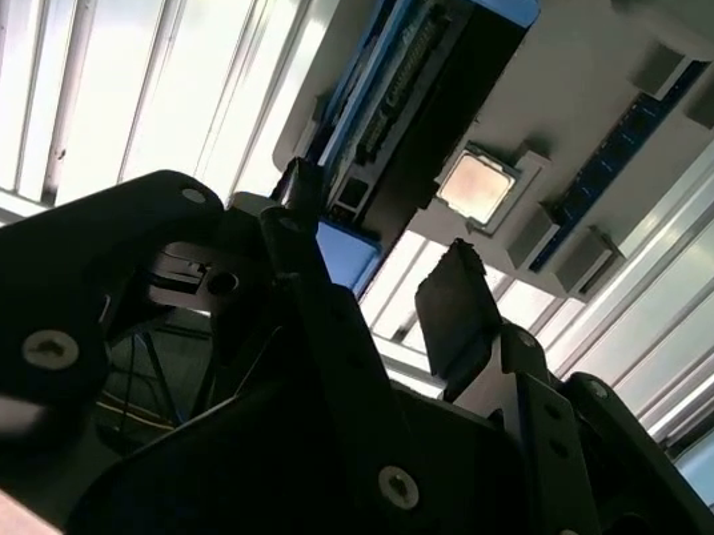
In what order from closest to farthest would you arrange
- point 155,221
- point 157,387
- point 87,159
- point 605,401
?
point 155,221 → point 605,401 → point 87,159 → point 157,387

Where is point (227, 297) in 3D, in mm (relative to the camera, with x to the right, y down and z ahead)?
(-25, 6, 103)

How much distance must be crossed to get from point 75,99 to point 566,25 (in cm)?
25.7

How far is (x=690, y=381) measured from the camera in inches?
15.26

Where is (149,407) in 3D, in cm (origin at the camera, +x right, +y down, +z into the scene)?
(-60.5, 41.0, 152.7)

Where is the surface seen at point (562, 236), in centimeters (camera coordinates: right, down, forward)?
(11.1, -1.7, 28.7)

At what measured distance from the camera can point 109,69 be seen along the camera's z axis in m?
0.272

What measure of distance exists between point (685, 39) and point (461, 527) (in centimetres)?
12.6

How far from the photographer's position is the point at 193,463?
64 mm

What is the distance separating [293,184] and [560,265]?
22.9 centimetres

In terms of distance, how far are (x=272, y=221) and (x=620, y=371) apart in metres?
0.354

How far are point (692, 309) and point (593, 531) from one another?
1.114 ft

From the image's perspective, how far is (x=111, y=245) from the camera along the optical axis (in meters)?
0.081

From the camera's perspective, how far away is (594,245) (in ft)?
0.998

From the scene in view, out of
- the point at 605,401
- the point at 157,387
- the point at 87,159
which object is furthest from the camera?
the point at 157,387

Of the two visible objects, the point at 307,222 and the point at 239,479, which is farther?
the point at 307,222

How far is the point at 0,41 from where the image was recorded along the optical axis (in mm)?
265

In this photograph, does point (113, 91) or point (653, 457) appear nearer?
point (653, 457)

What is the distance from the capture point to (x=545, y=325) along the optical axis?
14.24 inches

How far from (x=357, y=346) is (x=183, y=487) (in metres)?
0.033

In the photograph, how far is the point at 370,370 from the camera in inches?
3.15

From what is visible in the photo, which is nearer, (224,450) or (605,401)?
(224,450)

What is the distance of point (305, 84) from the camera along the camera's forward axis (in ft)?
0.885
